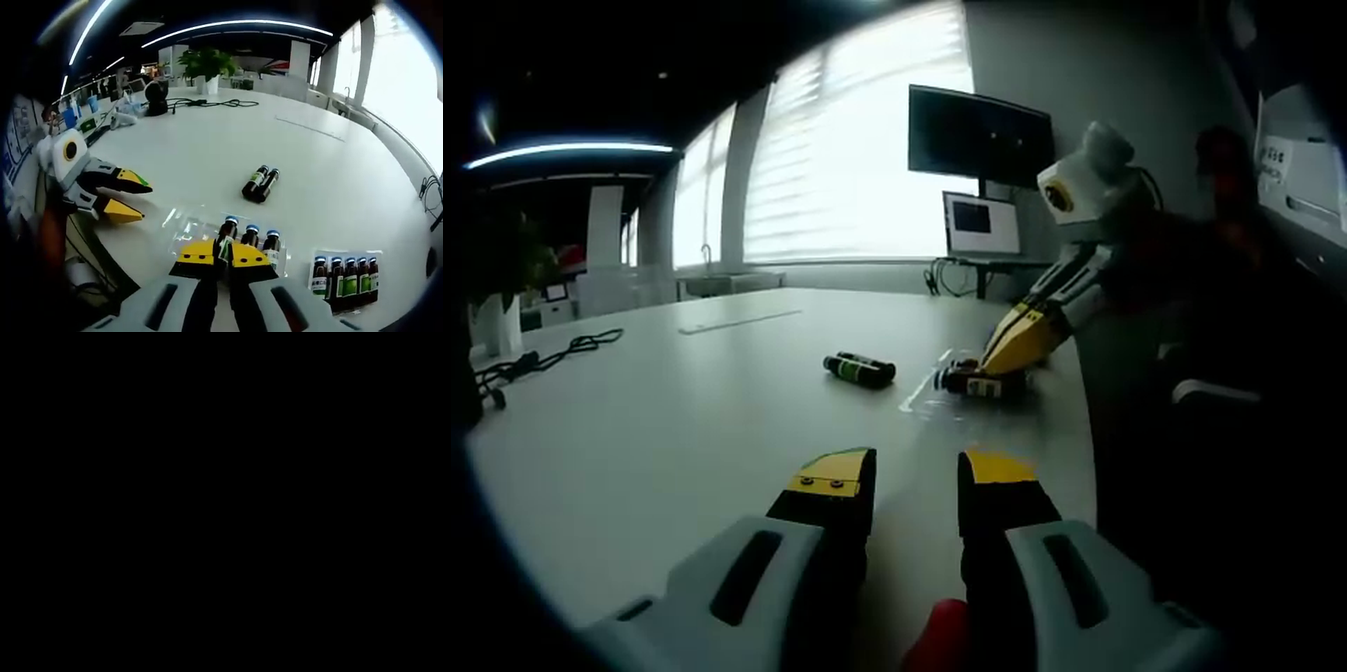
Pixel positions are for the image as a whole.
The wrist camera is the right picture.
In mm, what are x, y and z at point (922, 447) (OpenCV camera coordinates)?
(9, 75, 193)

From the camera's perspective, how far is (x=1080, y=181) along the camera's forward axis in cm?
15.6

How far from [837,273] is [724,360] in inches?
59.36

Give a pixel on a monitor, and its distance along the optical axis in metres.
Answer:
(981, 136), 0.977 metres

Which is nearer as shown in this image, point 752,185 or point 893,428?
point 893,428

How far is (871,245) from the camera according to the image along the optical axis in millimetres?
1661

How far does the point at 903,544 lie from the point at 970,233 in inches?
42.91

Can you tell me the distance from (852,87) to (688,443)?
7.589 feet

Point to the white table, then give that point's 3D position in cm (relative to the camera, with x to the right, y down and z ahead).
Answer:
[661,420], at (-23.2, 7.8, 19.7)

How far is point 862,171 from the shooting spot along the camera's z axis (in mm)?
1599

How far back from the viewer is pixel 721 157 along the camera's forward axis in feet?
8.057

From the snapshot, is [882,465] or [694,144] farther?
[694,144]

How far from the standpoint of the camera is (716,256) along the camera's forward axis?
2.649m

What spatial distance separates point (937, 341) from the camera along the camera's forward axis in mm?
442

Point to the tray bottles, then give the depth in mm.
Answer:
(976, 381), 235 mm

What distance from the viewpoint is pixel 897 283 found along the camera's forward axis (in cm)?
160.7

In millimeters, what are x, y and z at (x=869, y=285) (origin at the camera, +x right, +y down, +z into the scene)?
(-235, -302, 1692)

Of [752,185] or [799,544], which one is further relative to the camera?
[752,185]

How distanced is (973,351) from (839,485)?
0.336m

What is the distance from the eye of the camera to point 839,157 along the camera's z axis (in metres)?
1.664

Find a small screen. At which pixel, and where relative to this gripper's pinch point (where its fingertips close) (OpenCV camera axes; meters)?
(982,224), offset (0.287, -0.489, 0.954)
